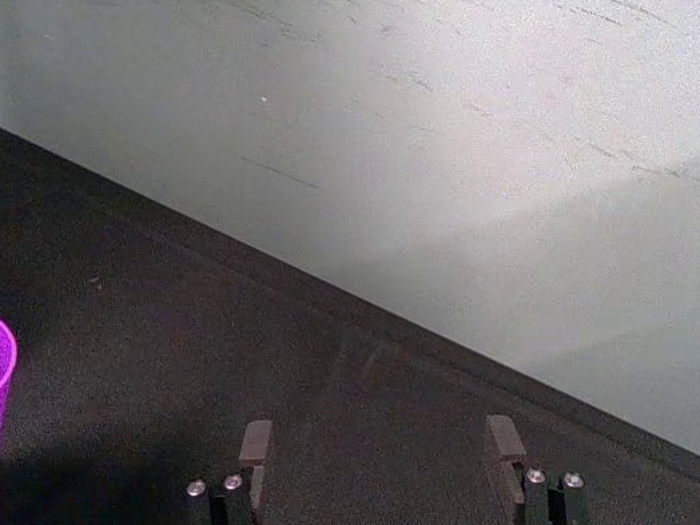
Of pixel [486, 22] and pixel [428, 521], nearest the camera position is pixel [428, 521].
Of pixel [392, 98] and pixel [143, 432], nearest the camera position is pixel [143, 432].
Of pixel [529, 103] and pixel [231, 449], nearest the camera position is pixel [231, 449].
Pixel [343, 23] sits 64.0 cm from the camera.
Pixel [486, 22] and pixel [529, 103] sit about 10.6 cm from each other.
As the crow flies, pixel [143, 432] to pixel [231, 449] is 4.6 cm.
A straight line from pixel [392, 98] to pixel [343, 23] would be 10.9 cm long.
